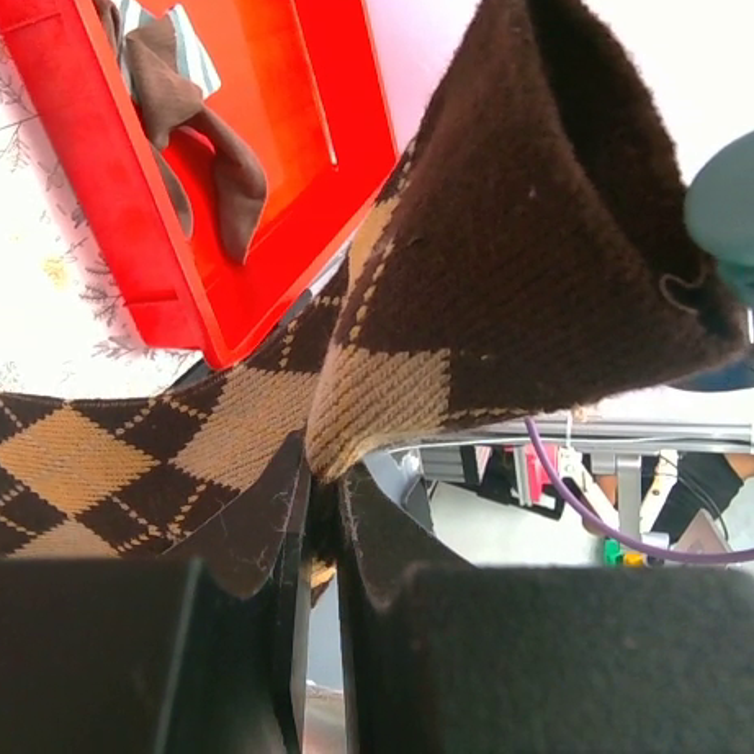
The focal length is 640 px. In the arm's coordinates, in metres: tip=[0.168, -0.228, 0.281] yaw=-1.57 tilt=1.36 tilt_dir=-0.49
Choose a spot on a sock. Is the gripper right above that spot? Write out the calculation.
Sock: at (112, 444)
Going straight down, the gripper lands at: (143, 447)
Error right in the image ≈ 0.002 m
Error up in the image ≈ 0.001 m
Image right, in the arm's axes = (cos(yaw), sin(yaw)) = (cos(-1.57), sin(-1.57)) = (0.001, -1.000)
Image up, in the arm's axes = (-sin(yaw), cos(yaw)) = (1.000, 0.001)
Move = error right × image right + error up × image up = 0.002 × (0.001, -1.000) + 0.001 × (1.000, 0.001) = (0.001, -0.002) m
Target = tip + move = (0.168, -0.228) + (0.001, -0.002) = (0.169, -0.230) m
Length of the move = √(0.001² + (-0.002)²) = 0.002 m
Lined up (within 0.02 m)? 0.002 < 0.02, so yes
